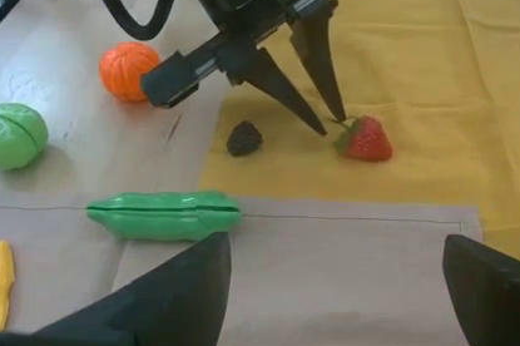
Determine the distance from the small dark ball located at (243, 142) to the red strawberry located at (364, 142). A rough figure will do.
9 cm
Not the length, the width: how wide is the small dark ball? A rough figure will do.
3 cm
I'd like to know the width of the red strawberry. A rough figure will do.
3 cm
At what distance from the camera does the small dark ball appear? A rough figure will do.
30 cm
